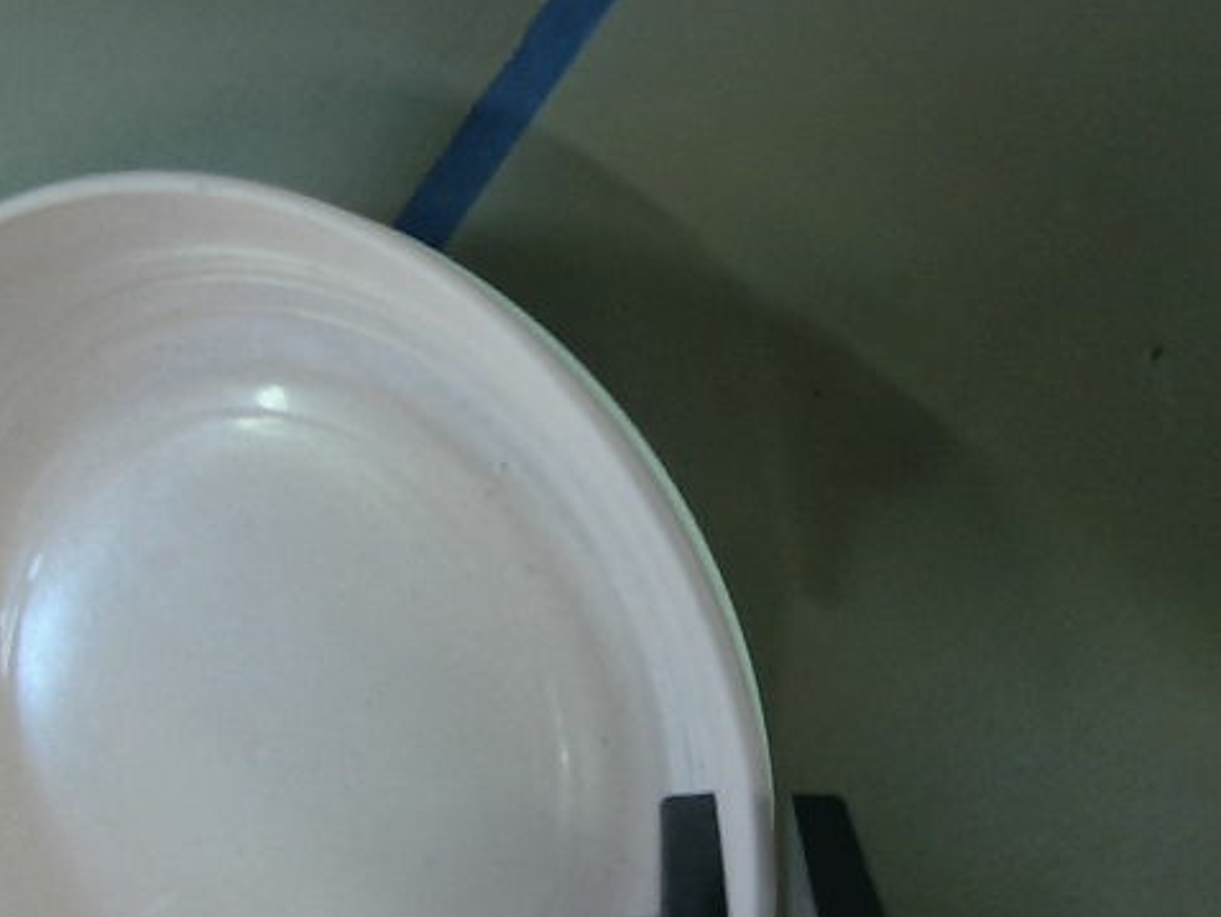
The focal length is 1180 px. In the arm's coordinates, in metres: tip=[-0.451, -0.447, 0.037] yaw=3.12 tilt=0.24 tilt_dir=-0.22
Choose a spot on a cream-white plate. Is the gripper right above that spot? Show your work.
Cream-white plate: pixel (289, 647)
Where the gripper would land: (795, 757)
Offset right in the image ≈ -0.089 m
Offset up in the image ≈ 0.020 m
Image right, in the arm's axes = (cos(yaw), sin(yaw)) = (cos(3.12), sin(3.12)) = (-1.000, 0.022)
Image up, in the arm's axes = (-sin(yaw), cos(yaw)) = (-0.022, -1.000)
Move = offset right × image right + offset up × image up = -0.089 × (-1.000, 0.022) + 0.020 × (-0.022, -1.000) = (0.089, -0.022) m
Goal = tip + move = (-0.451, -0.447) + (0.089, -0.022) = (-0.362, -0.469) m
Distance to move = √(0.089² + (-0.022)²) = 0.092 m
Lined up (within 0.02 m)? 0.092 ≥ 0.02, so no
